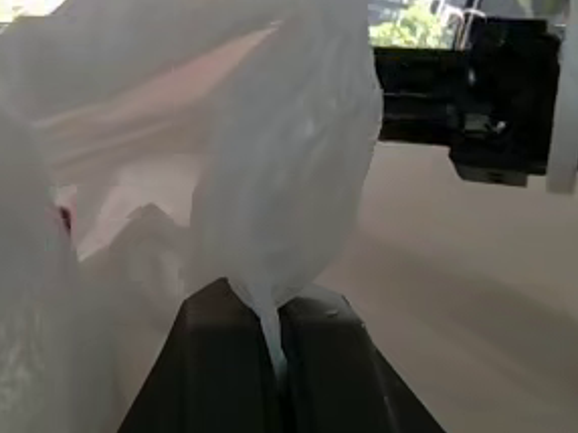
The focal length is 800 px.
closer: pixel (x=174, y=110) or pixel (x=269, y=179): Pixel (x=269, y=179).
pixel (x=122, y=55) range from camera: 12.8 centimeters.
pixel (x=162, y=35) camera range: 12.7 centimeters.
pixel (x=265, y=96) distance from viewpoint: 9.8 centimeters.
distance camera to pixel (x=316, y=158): 9.5 centimeters.
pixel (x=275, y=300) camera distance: 8.6 centimeters.
